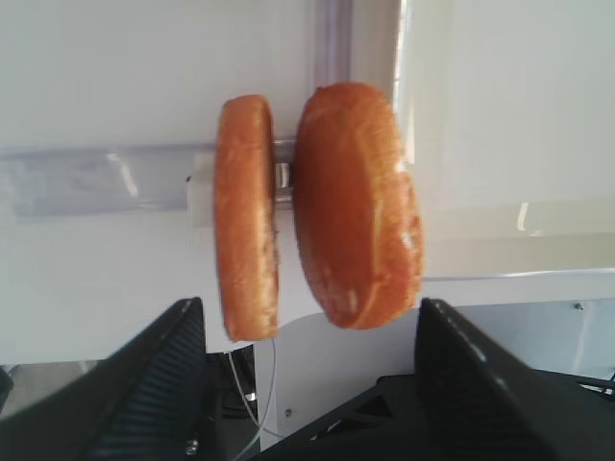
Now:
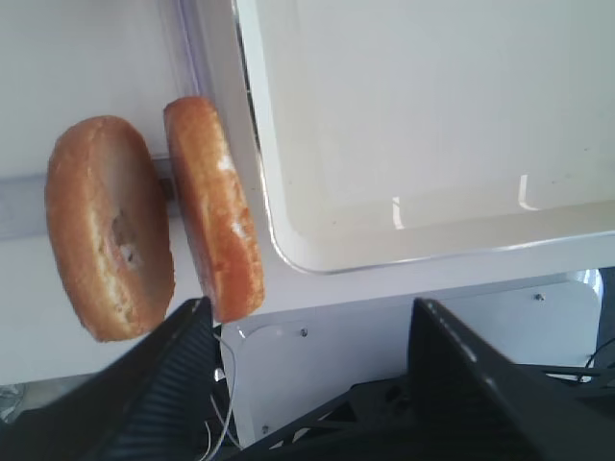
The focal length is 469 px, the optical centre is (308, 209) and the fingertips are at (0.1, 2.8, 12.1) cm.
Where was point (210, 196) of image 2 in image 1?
[385, 201]
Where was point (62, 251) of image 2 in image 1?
[227, 248]
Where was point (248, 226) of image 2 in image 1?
[417, 236]
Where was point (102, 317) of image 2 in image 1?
[248, 319]
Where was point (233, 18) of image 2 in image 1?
[402, 13]
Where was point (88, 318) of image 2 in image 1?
[234, 319]
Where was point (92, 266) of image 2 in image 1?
[254, 266]
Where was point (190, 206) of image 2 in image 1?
[341, 207]
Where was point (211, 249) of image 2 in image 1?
[375, 258]
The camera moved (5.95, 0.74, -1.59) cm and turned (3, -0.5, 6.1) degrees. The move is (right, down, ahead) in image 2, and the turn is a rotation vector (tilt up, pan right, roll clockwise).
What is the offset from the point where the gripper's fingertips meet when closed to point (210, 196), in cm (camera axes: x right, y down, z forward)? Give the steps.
Same point in image 1: (385, 201)
Lens distortion: small
Corrected for the turn = (385, 201) rotated by (-3, 0.5, -6.1) degrees = (389, 217)
Disparity in x = 389 - 210 = 179 px
Pixels from centre = 389 - 308 = 81 px
Depth = (focal length × move right - pixels from centre × move ahead) / disparity = (469 × 5.95 - 81 × (-1.59)) / 179 = (2790.55 - (-128.79)) / 179 = 2919.34 / 179 = 16.3 cm
Right of the camera = (x - centre x) × depth / focal length = (210 - 308) × 16.3 / 469 = -3.4 cm
Down from the camera = (y - centre y) × depth / focal length = (196 - 209) × 16.3 / 469 = -0.5 cm
Offset = (right, down, depth) - fingertips = (-3.4, -0.5, 16.3) - (0.1, 2.8, 12.1) = (-3.5, -3.3, 4.2) cm
Would closing now pinch that exact spot? no
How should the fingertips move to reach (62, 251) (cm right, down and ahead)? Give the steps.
Same point in image 1: (227, 248)
Lens distortion: small
Corrected for the turn = (227, 248) rotated by (-3, 0.5, -6.1) degrees = (237, 281)
Disparity in x = 237 - 62 = 175 px
Pixels from centre = 237 - 308 = -71 px
Depth = (focal length × move right - pixels from centre × move ahead) / disparity = (469 × 5.95 - (-71) × (-1.59)) / 175 = (2790.55 - 112.89) / 175 = 2677.66 / 175 = 15.3 cm
Right of the camera = (x - centre x) × depth / focal length = (62 - 308) × 15.3 / 469 = -8.0 cm
Down from the camera = (y - centre y) × depth / focal length = (251 - 209) × 15.3 / 469 = 1.4 cm
Offset = (right, down, depth) - fingertips = (-8.0, 1.4, 15.3) - (0.1, 2.8, 12.1) = (-8.1, -1.4, 3.2) cm
Would closing now pinch that exact spot? no
